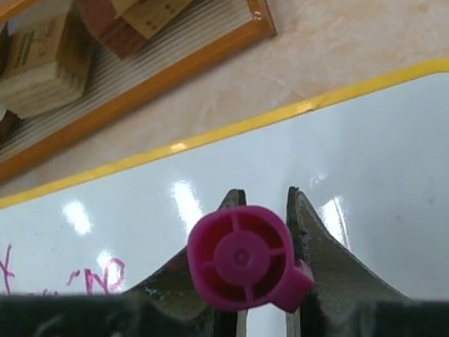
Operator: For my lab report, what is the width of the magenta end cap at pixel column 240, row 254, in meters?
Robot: ~0.017 meters.
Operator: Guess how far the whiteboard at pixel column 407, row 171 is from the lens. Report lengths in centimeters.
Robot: ~19.6 centimeters.
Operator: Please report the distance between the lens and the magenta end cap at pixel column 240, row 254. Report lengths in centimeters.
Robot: ~7.8 centimeters.
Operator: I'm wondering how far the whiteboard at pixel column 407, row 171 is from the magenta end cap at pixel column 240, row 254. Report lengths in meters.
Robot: ~0.131 meters.
